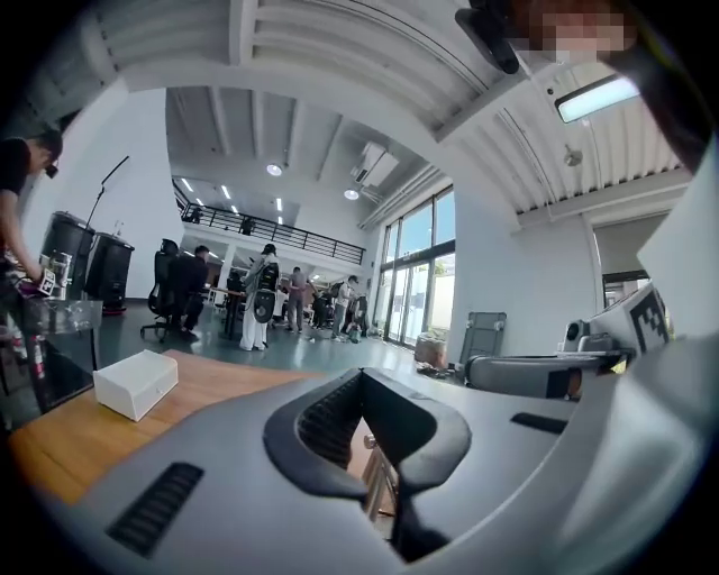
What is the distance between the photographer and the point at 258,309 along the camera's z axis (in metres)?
2.104

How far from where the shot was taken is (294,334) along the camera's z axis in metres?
3.865

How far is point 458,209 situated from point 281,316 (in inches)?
204.25

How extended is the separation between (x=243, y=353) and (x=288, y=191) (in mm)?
6318

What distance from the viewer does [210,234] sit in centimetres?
474.7

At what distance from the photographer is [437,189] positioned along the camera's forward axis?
14.104 feet

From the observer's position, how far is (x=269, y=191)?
5.632 meters

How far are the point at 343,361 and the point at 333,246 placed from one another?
5.106 meters

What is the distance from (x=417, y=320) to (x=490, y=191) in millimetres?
3506

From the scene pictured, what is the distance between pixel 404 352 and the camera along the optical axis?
13.546 feet

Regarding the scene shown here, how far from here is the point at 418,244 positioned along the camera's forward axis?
5005mm

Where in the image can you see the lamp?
(378, 484)

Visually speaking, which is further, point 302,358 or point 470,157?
point 302,358

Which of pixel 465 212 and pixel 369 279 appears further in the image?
pixel 369 279

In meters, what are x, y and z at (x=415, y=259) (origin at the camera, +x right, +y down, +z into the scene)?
(1.674, -0.816, 4.943)

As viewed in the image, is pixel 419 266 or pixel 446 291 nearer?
pixel 446 291

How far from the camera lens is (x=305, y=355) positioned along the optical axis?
2598 millimetres

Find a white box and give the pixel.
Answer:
(135, 385)

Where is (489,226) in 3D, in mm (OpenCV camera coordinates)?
(2425, -1138, 2626)
